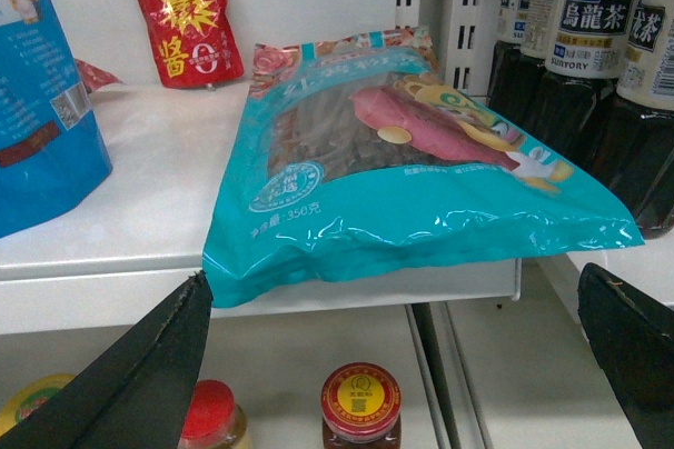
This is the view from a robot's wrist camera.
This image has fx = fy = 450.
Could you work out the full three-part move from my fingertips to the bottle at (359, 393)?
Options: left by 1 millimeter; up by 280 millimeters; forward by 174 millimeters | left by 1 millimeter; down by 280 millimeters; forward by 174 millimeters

left by 1 millimeter; down by 280 millimeters; forward by 174 millimeters

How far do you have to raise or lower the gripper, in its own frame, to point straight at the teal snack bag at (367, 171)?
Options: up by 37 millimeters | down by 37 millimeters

down by 37 millimeters

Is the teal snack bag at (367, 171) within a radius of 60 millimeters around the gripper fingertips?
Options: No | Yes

No

